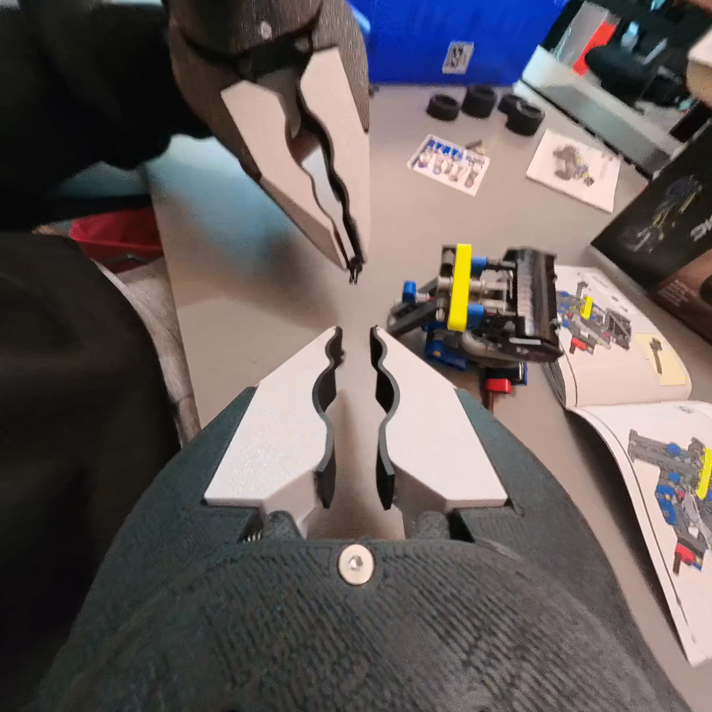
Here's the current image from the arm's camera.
> Work out how much farther pixel [447, 354] lies from the camera than pixel [241, 540] does.
A) 27.5 centimetres
B) 13.4 centimetres
B) 13.4 centimetres
> Work out how much farther pixel [642, 185] lies from the camera than pixel [395, 367] does.
A) 27.8 centimetres
B) 47.4 centimetres
C) 9.5 centimetres
D) 16.3 centimetres
A) 27.8 centimetres
> Work out how much farther pixel [374, 15] lies from the camera than pixel [671, 318] does.
A) 2.3 centimetres
B) 4.3 centimetres
C) 7.9 centimetres
C) 7.9 centimetres
> What is the depth value of pixel [661, 228]?
A) 53.8 centimetres
B) 25.0 centimetres
B) 25.0 centimetres
> What's the distance between pixel [241, 540] and pixel [447, 354]?
A) 27.7 centimetres
B) 47.9 centimetres
C) 16.0 centimetres
C) 16.0 centimetres
